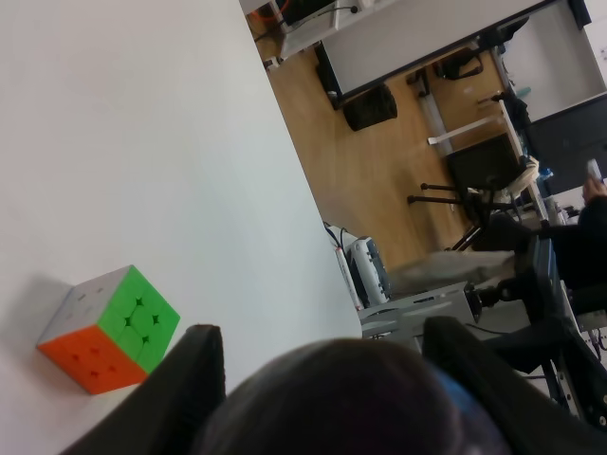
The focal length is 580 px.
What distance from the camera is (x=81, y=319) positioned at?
14.05 inches

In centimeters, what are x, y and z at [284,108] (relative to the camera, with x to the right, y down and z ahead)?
(-9.9, -54.2, 259.8)

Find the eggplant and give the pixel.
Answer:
[351,404]

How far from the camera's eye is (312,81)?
10.024ft

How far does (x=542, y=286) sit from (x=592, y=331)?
0.43m

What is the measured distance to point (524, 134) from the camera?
16.023 feet

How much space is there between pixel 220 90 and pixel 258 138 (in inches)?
3.15

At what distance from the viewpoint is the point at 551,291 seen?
1.06m

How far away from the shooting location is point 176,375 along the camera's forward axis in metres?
0.10

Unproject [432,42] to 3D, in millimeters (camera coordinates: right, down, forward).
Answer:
(671, -998, 3106)

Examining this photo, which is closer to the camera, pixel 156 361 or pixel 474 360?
pixel 474 360

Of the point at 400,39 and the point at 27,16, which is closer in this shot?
the point at 27,16

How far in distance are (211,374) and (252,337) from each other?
480mm

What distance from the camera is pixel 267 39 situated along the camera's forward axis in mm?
2742

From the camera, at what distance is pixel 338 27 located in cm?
254.2

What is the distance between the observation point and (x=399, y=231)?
3545 millimetres

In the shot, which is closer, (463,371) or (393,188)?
(463,371)

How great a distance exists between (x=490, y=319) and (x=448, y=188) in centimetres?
373.3
